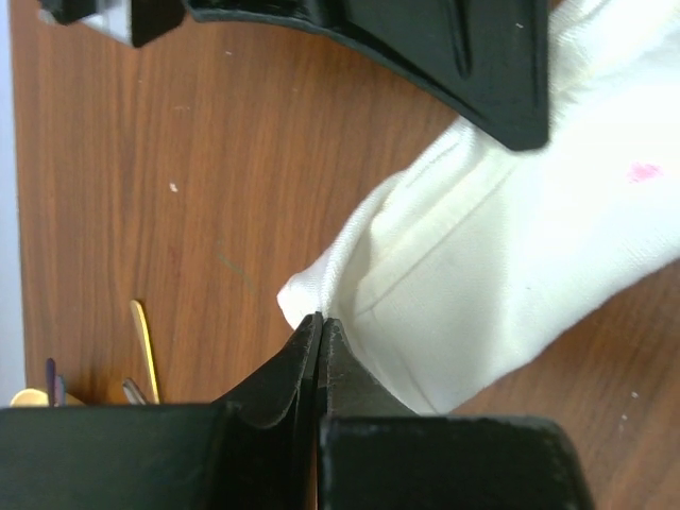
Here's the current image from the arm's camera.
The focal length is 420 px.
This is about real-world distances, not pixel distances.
Euclidean distance the point at (217, 105) to the point at (337, 80)	3 in
sensor-to-point at (260, 215) distance	9 in
nearest pick (the point at (582, 493), the point at (33, 79))	the point at (582, 493)
farther target (the point at (550, 238), the point at (337, 80))	the point at (337, 80)
